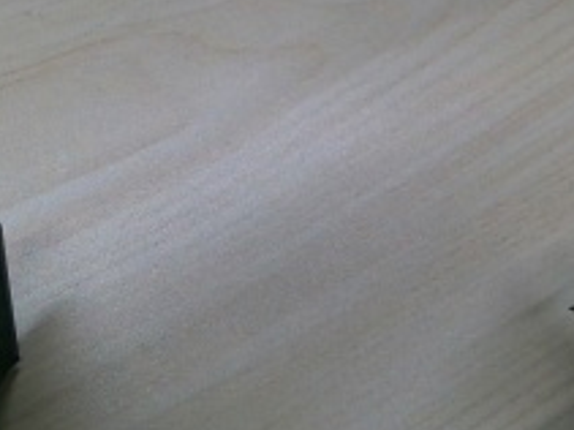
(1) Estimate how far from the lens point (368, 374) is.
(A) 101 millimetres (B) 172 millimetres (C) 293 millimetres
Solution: (A)
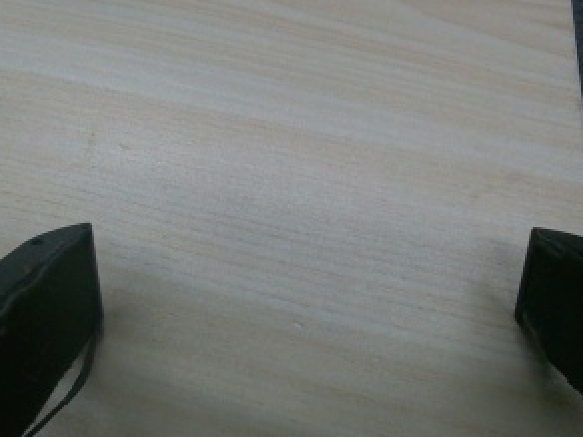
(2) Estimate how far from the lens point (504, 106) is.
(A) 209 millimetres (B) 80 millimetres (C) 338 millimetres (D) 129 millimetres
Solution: (D)
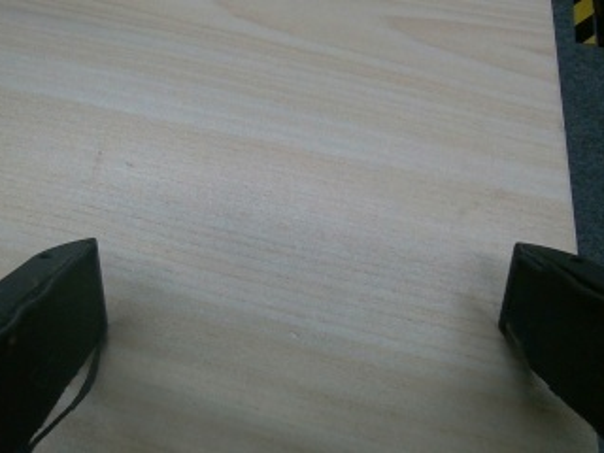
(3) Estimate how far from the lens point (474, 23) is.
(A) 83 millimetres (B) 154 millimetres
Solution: (B)
